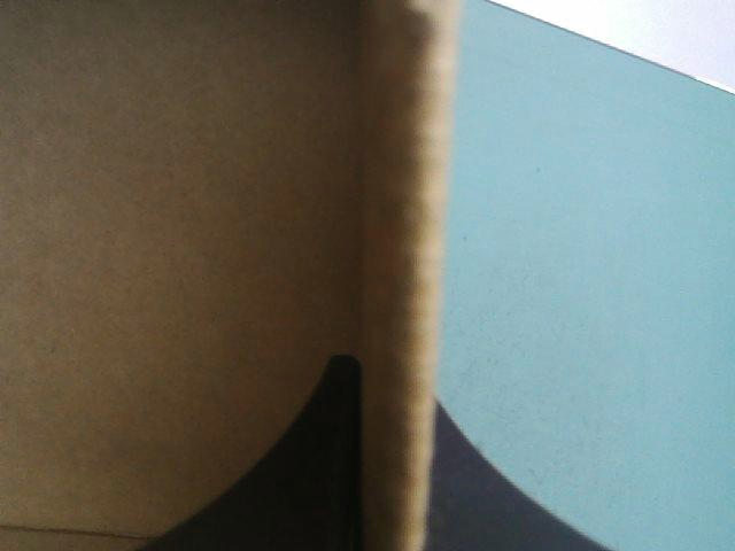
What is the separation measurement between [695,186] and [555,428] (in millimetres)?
241

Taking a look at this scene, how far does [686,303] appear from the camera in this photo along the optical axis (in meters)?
0.443

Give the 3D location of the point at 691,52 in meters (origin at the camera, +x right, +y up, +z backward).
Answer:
(0.295, 0.178, -0.518)

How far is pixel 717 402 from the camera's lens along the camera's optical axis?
42.5 cm

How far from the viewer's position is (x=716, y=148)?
491 millimetres

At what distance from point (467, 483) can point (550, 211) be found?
1.290 ft

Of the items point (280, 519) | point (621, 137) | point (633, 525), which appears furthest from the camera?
point (621, 137)

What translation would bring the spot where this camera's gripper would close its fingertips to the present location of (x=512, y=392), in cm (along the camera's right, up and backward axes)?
(10.0, -6.7, -27.2)

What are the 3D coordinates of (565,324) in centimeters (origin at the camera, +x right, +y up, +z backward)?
(14.6, -5.5, -41.7)

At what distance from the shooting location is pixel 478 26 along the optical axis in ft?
1.554

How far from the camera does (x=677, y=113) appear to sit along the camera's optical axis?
19.41 inches

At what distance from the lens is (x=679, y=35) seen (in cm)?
52.0

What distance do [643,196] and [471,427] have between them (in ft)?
0.779

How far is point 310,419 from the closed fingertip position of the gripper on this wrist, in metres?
0.033

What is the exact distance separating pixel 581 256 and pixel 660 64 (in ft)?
0.677

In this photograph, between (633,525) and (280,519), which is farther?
(633,525)

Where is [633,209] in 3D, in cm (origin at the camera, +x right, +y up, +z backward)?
(21.4, 3.1, -45.6)

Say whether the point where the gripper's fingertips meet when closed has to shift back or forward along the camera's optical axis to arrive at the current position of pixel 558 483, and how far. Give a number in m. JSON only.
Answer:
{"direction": "forward", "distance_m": 0.261}

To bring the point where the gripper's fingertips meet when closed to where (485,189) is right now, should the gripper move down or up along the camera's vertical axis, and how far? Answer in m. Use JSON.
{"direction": "up", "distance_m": 0.077}

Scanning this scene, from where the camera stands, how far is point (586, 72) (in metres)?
0.484

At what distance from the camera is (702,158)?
19.09 inches

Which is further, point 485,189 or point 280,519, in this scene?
point 485,189

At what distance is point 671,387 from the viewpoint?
0.421 meters

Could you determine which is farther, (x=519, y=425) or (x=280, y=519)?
(x=519, y=425)

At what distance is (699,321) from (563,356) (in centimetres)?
12.1

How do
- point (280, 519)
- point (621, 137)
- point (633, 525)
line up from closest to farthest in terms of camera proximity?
point (280, 519), point (633, 525), point (621, 137)

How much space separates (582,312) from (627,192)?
0.368 ft
